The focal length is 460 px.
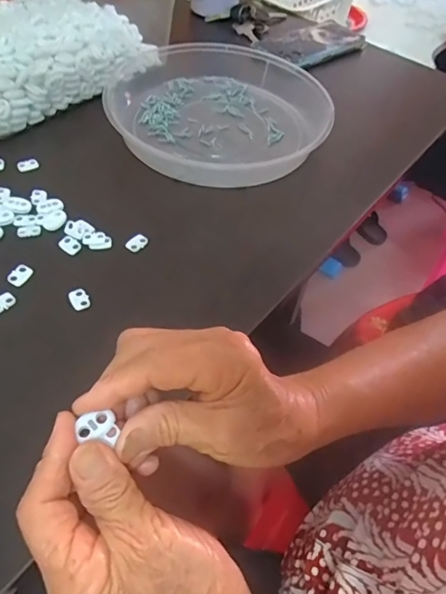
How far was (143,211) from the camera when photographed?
0.41 metres

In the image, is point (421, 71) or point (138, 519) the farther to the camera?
point (421, 71)

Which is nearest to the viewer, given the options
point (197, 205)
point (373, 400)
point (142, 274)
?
point (373, 400)

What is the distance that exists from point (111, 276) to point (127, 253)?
28 mm

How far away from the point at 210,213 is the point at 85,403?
0.24 m

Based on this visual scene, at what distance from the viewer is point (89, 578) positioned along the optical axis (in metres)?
0.19

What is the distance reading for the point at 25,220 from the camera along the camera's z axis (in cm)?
39.4

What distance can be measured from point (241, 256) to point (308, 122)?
0.672 feet

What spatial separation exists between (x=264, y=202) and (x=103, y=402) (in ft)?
0.93

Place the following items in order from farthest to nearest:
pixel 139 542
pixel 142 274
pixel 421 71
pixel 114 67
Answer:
pixel 421 71 → pixel 114 67 → pixel 142 274 → pixel 139 542

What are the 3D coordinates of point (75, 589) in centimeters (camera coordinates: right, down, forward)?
(-6.0, 11.9, 18.5)

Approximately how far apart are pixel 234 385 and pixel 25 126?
15.57 inches

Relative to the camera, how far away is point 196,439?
226mm

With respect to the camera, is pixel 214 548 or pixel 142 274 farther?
pixel 142 274

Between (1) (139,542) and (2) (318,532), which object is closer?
(1) (139,542)

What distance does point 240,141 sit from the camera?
492 mm

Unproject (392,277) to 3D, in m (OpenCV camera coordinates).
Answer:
(0.537, -0.063, 1.441)

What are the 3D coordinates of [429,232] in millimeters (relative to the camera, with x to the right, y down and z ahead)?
(688, -216, 1515)

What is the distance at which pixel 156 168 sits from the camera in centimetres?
45.2

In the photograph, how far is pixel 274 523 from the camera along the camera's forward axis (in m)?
0.53

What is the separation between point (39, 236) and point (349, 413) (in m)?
0.28

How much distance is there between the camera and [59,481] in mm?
206

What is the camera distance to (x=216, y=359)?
219 millimetres
